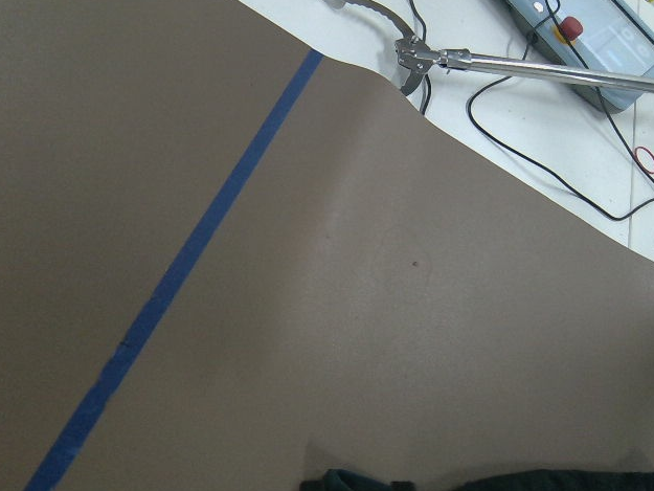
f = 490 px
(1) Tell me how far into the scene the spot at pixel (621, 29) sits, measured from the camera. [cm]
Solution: About 69.4 centimetres.
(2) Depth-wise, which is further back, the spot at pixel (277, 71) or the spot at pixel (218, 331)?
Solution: The spot at pixel (277, 71).
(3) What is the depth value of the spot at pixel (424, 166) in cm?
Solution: About 34.1 centimetres.
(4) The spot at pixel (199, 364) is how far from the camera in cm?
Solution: About 23.3 centimetres.
